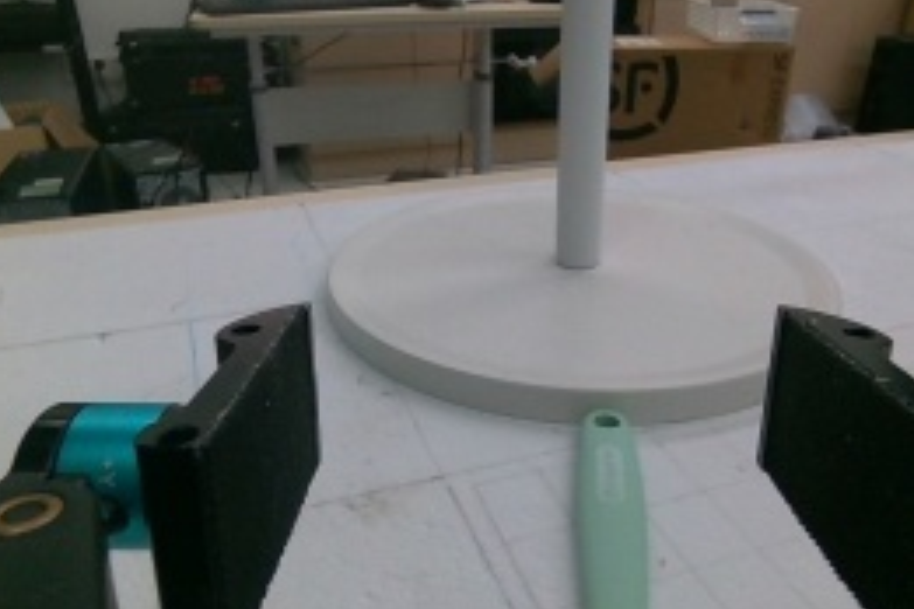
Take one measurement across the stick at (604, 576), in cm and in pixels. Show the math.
True size ≈ 1.6 cm
Edge pixels: (579, 579), (649, 573)
Apparent size = sqrt((649 - 579)^2 + (579 - 573)^2) = 70 px
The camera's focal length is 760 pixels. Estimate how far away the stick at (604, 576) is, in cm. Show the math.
Depth = focal length * true size / apparent size = 760 * 1.6 / 70 = 17.4 cm
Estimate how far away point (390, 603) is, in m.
0.174
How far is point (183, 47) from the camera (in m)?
2.534
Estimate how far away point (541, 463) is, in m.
0.219
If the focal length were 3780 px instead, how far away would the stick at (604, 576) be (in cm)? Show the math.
Depth = focal length * true size / apparent size = 3780 * 1.6 / 70 = 86.4 cm
